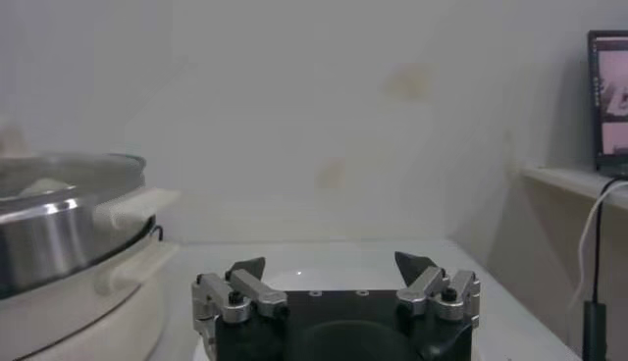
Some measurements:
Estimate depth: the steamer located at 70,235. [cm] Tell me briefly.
I'd estimate 27.1 cm.
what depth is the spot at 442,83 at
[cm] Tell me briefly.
Looks like 63.6 cm.
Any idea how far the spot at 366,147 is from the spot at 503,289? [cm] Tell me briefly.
I get 34.4 cm.
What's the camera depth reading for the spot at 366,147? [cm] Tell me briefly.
It's roughly 65.5 cm from the lens.
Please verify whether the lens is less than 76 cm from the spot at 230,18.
yes
